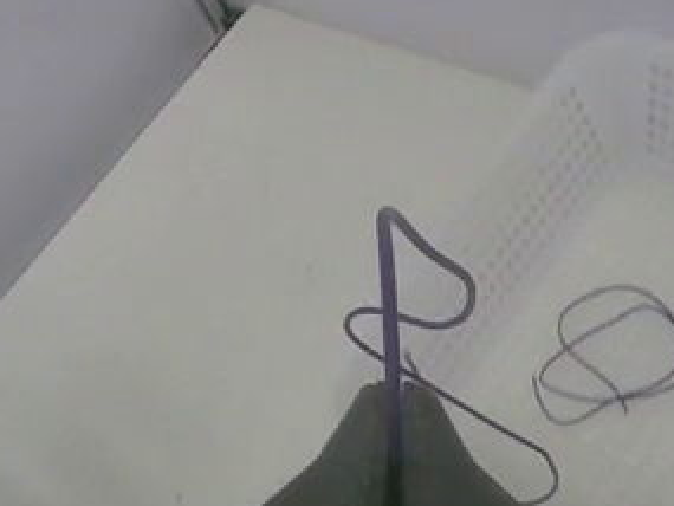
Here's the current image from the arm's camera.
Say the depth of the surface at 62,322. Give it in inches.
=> about 32.4 inches
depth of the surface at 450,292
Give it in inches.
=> about 24.4 inches
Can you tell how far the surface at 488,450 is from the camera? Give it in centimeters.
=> about 61.2 centimeters
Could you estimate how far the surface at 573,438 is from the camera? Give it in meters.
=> about 0.598 meters
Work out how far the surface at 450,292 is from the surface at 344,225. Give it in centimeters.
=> about 17.6 centimeters
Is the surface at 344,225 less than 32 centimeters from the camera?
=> nope
